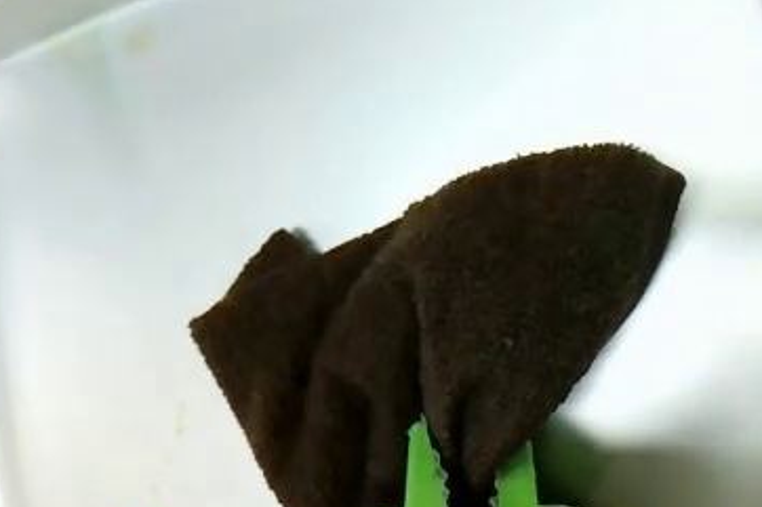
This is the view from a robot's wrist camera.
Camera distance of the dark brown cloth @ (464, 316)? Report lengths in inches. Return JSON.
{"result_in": 5.4}
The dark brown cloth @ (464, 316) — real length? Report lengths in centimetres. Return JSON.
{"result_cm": 10.2}
